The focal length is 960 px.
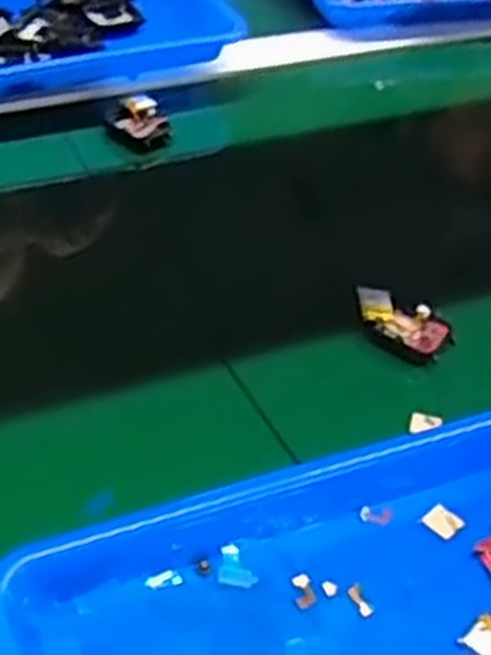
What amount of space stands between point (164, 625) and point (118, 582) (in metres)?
0.028

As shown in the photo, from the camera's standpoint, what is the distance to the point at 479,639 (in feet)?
1.362

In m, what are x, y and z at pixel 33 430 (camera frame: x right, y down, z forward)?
(-0.240, 0.116, 1.064)

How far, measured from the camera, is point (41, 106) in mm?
720

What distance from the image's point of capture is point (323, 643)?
0.403 metres

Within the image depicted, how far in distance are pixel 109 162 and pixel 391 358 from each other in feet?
0.825

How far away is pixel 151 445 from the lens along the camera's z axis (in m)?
1.072

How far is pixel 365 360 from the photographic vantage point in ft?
1.910

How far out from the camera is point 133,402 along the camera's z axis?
106.7 centimetres

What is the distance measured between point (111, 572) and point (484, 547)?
0.584ft

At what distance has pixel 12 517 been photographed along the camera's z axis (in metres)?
1.054

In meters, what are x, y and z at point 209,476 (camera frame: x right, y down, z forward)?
(-0.040, 0.168, 1.073)

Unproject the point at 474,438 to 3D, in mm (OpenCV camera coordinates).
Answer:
(115, 58, 500)

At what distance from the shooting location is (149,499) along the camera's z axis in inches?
42.26

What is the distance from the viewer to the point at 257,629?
15.83 inches

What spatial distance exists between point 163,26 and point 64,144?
0.156 metres

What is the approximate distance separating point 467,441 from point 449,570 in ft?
0.253

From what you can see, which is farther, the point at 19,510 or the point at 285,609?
the point at 19,510

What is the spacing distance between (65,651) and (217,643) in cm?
6.5
